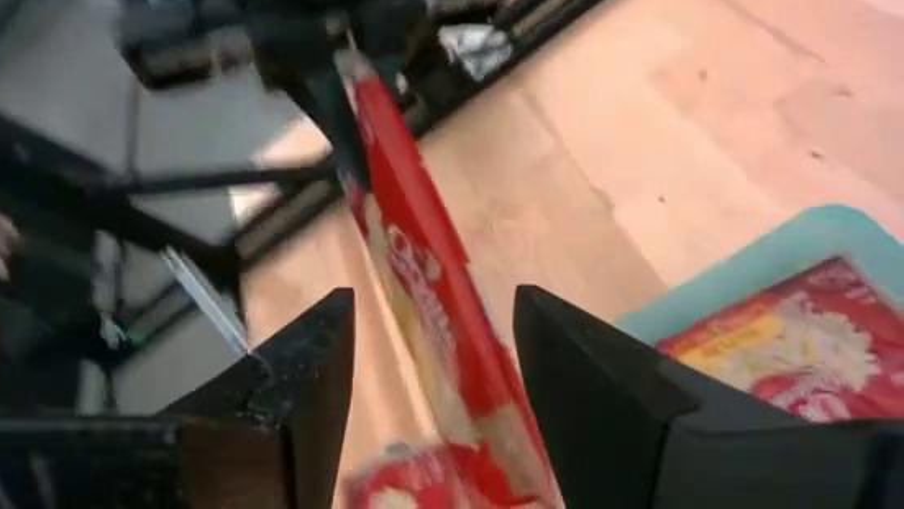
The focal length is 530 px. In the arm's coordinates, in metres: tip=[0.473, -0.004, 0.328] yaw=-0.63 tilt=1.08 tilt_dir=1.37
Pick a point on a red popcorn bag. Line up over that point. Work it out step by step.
Red popcorn bag: at (803, 345)
Going straight down, the gripper lands at: (721, 476)
Offset right in the picture: about 0.067 m
Offset up in the picture: about 0.066 m
Picture right, in the arm's axes = (cos(yaw), sin(yaw)) = (cos(-0.63), sin(-0.63)) = (0.808, -0.589)
Picture up, in the arm's axes = (-sin(yaw), cos(yaw)) = (0.589, 0.808)
Move = offset right * picture right + offset up * picture up = 0.067 * (0.808, -0.589) + 0.066 * (0.589, 0.808) = (0.093, 0.014) m
Goal = tip + move = (0.473, -0.004) + (0.093, 0.014) = (0.566, 0.010) m
Distance to move = sqrt(0.093^2 + 0.014^2) = 0.094 m
Lined up before moving (within 0.02 m)? 0.094 >= 0.02, so no
